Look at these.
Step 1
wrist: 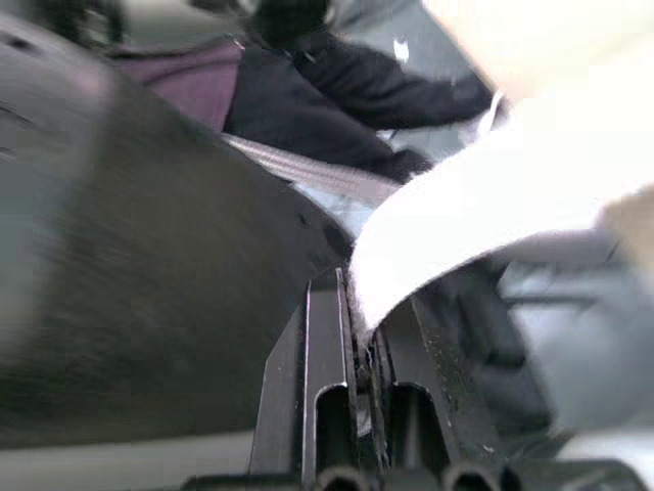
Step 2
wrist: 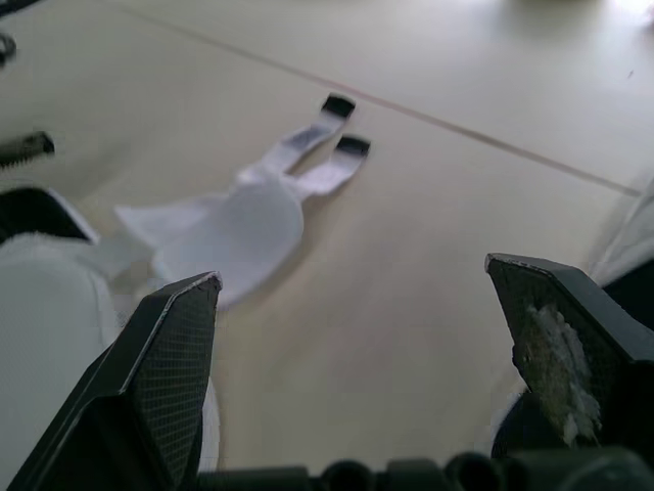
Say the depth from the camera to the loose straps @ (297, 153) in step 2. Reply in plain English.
The distance from the camera to the loose straps @ (297, 153) in step 2 is 29.2 centimetres.

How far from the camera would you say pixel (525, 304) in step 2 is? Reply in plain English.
The range from the camera to pixel (525, 304) in step 2 is 8.3 centimetres.

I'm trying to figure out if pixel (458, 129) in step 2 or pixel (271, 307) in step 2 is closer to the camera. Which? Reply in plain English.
Looking at pixel (458, 129) in step 2 and pixel (271, 307) in step 2, what sits nearer the lens is pixel (271, 307) in step 2.

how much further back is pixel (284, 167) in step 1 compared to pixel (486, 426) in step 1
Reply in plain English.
The range offset of pixel (284, 167) in step 1 beyond pixel (486, 426) in step 1 is 70.4 centimetres.

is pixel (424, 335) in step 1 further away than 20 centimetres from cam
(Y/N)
N

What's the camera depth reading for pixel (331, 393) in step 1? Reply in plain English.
The depth of pixel (331, 393) in step 1 is 6.3 centimetres.

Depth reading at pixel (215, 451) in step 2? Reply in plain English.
Pixel (215, 451) in step 2 lies at roughly 18.2 centimetres from the camera.

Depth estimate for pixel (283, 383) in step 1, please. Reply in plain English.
Pixel (283, 383) in step 1 lies at roughly 6.7 centimetres from the camera.

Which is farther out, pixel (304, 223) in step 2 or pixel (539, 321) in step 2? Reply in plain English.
When pixel (304, 223) in step 2 and pixel (539, 321) in step 2 are compared by camera distance, the farther is pixel (304, 223) in step 2.

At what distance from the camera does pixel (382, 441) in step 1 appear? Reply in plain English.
The camera is separated from pixel (382, 441) in step 1 by 6.4 centimetres.

